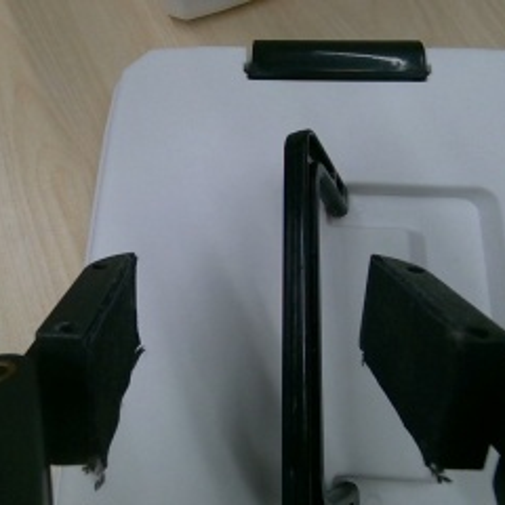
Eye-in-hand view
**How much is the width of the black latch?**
1.7cm.

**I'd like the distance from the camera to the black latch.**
18.6cm.

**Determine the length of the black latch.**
7.1cm.

